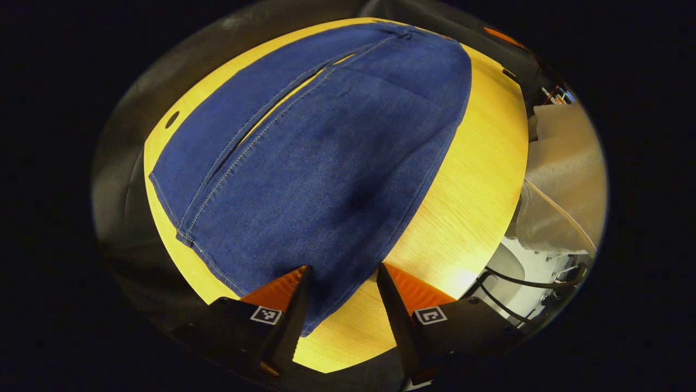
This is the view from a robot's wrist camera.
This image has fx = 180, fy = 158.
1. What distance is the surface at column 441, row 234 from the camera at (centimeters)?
14 centimeters
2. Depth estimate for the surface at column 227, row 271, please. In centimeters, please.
13 centimeters
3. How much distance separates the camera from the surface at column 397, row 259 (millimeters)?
136 millimeters
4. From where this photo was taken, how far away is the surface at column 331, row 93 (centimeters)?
16 centimeters
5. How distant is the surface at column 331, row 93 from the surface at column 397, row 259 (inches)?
8 inches
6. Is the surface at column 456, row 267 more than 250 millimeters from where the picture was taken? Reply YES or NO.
NO
